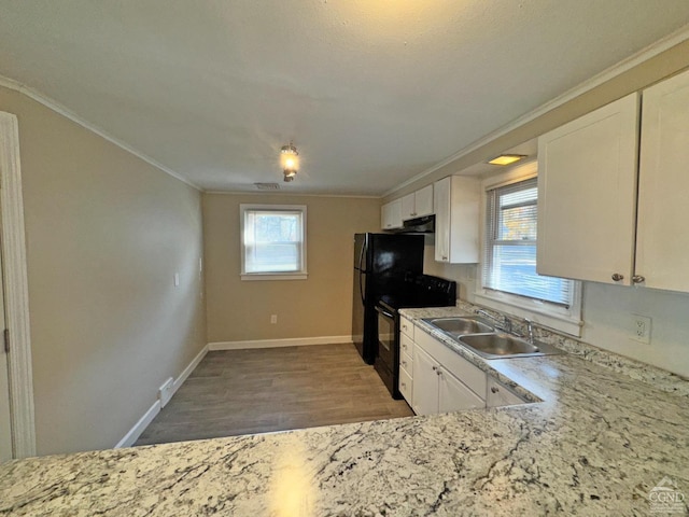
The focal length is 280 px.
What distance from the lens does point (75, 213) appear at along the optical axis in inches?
65.7

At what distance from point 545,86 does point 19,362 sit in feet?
9.30

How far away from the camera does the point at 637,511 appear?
64cm

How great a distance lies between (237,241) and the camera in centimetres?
419

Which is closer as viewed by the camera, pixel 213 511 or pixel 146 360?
pixel 213 511

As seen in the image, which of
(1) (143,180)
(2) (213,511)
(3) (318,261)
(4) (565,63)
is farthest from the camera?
(3) (318,261)

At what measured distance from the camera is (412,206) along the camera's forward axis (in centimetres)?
325

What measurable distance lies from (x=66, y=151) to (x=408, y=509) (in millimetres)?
2313

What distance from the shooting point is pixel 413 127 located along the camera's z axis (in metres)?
1.88

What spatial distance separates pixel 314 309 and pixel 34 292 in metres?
3.27

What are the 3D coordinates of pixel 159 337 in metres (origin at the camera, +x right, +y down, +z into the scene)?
(-1.77, 0.76, 2.72)

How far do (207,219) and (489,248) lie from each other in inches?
143

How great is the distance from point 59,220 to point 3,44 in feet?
2.66

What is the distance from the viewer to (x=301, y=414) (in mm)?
2627

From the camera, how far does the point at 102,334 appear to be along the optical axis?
190 centimetres

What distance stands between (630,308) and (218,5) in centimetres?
216

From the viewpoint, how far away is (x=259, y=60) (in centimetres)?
119

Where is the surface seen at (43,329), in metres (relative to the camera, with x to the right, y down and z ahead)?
(-1.54, 0.36, 1.45)

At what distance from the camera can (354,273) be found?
14.1ft

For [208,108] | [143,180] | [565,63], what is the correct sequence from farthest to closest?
[143,180]
[208,108]
[565,63]

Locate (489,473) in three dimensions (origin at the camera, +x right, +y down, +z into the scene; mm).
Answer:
(374, 555, 733)

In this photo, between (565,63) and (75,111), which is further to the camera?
(75,111)
